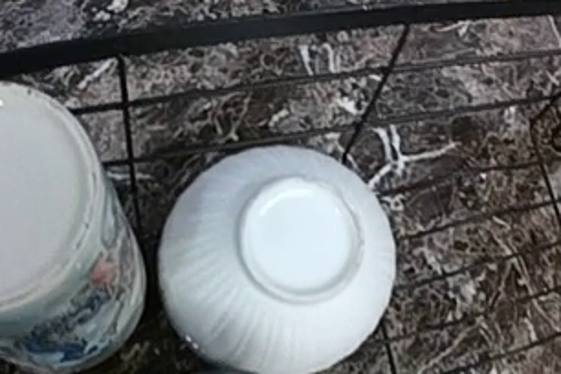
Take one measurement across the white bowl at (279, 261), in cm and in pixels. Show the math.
True size: about 10.6 cm
Opposite edges: (160, 263), (395, 263)
Size in the image = 395 - 160 = 235 px
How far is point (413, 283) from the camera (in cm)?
34.1
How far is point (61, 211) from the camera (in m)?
0.178
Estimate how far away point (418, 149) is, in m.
0.381
